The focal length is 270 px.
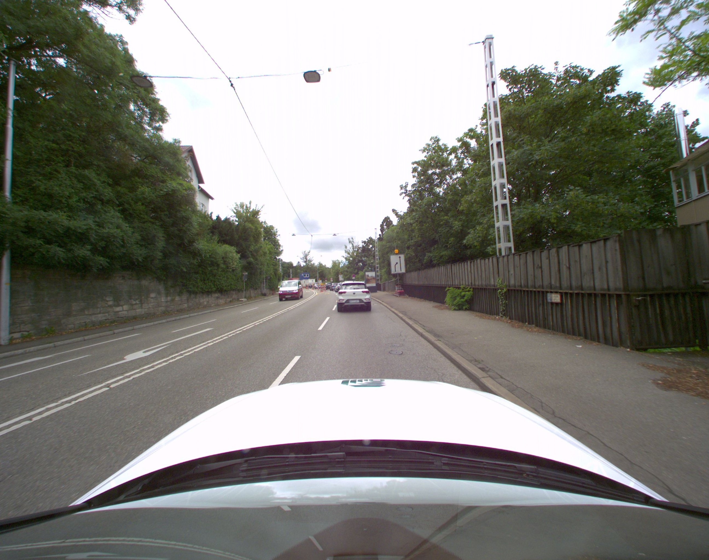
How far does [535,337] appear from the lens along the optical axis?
18.0ft

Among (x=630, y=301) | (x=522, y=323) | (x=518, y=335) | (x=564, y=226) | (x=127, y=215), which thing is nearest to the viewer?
(x=630, y=301)

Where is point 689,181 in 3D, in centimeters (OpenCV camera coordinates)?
(1132, -327, 911)

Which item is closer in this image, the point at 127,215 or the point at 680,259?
the point at 680,259

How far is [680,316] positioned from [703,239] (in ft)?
4.24

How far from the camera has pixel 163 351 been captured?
6.26 meters

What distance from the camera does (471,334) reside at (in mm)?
6218

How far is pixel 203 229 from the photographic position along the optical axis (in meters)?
18.1

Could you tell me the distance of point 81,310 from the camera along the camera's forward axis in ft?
36.0

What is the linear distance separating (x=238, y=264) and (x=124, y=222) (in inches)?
599

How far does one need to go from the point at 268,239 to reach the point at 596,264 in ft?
156

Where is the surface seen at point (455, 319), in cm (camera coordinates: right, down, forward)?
(305, 128, 843)

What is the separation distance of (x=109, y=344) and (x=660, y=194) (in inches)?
906

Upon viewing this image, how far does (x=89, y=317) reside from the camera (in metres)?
11.3

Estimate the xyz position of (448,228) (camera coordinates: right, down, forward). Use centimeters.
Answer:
(588, -325, 1747)

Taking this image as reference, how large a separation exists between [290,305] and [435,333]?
13.6 metres

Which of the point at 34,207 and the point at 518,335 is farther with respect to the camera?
the point at 34,207

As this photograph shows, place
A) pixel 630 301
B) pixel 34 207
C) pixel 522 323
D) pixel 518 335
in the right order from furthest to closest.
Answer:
1. pixel 34 207
2. pixel 522 323
3. pixel 518 335
4. pixel 630 301

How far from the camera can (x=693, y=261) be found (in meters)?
4.50

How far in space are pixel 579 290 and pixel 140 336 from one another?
1257 cm

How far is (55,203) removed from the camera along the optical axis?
9.53 metres

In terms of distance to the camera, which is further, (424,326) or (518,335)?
(424,326)

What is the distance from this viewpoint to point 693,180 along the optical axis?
8973mm
